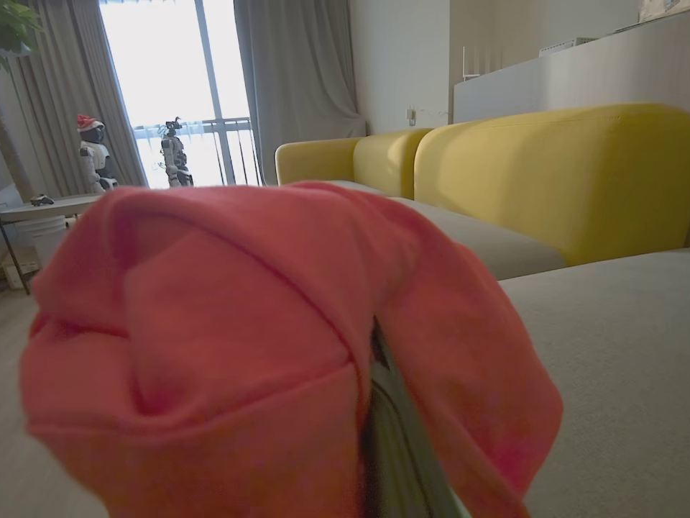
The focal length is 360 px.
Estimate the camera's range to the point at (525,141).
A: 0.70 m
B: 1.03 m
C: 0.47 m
B
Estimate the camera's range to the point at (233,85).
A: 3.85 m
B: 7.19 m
A
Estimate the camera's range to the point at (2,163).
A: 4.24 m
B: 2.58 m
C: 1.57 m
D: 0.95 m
B
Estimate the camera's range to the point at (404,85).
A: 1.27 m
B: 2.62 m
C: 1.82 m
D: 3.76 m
B
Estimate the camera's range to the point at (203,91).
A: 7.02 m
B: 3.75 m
B
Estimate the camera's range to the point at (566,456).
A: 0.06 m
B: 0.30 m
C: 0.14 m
B
